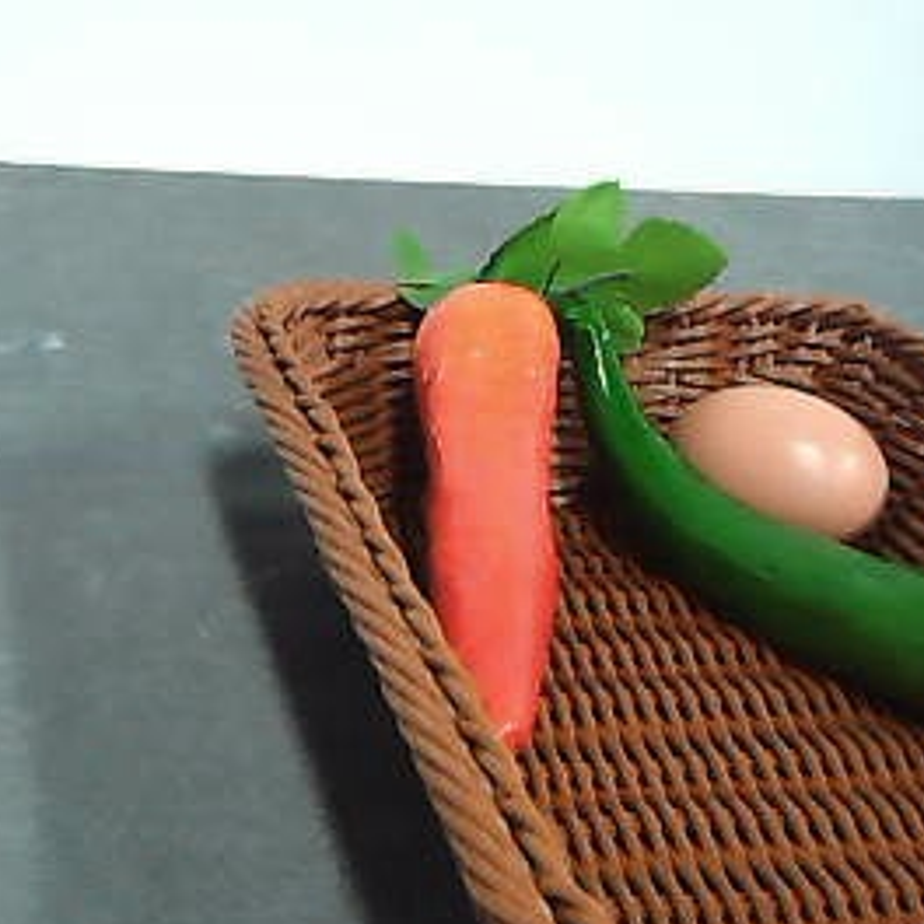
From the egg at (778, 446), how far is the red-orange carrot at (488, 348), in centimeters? 8.6 cm
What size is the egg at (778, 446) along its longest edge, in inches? 2.3 in
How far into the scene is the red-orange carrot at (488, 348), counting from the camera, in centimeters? 39.0 cm
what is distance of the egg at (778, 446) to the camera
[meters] 0.416 m
